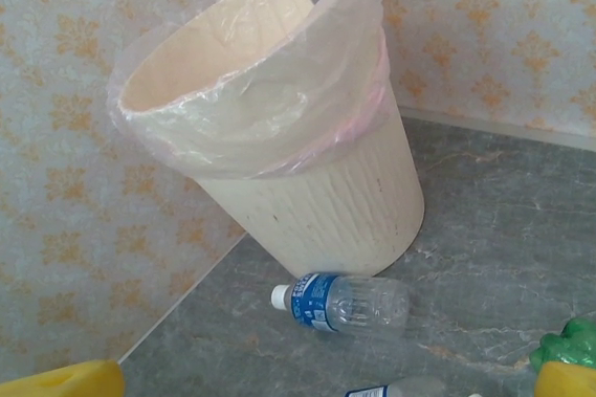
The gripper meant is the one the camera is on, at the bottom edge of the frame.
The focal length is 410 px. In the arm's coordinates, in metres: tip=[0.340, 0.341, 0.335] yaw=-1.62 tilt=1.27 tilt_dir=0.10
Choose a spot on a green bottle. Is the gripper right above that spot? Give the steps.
Green bottle: at (583, 345)
Spot straight below the gripper: below the image
Gap right in the image: about 0.096 m
Gap up in the image: about 0.114 m
Image right, in the arm's axes = (cos(yaw), sin(yaw)) = (cos(-1.62), sin(-1.62)) = (-0.049, -0.999)
Image up, in the arm's axes = (-sin(yaw), cos(yaw)) = (0.999, -0.049)
Move = gap right * image right + gap up * image up = 0.096 * (-0.049, -0.999) + 0.114 * (0.999, -0.049) = (0.109, -0.101) m
Goal = tip + move = (0.340, 0.341) + (0.109, -0.101) = (0.449, 0.240) m
Length of the move = sqrt(0.109^2 + (-0.101)^2) = 0.149 m
Lined up (within 0.02 m)? 0.149 >= 0.02, so no
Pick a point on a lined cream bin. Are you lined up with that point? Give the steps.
Lined cream bin: at (263, 98)
Spot straight below the gripper: below the image
Gap right in the image: about -0.070 m
Gap up in the image: about 0.246 m
Image right, in the arm's axes = (cos(yaw), sin(yaw)) = (cos(-1.62), sin(-1.62)) = (-0.049, -0.999)
Image up, in the arm's axes = (-sin(yaw), cos(yaw)) = (0.999, -0.049)
Move = gap right * image right + gap up * image up = -0.070 * (-0.049, -0.999) + 0.246 * (0.999, -0.049) = (0.249, 0.058) m
Goal = tip + move = (0.340, 0.341) + (0.249, 0.058) = (0.589, 0.399) m
Length of the move = sqrt(0.249^2 + 0.058^2) = 0.256 m
Lined up (within 0.02 m)? 0.256 >= 0.02, so no
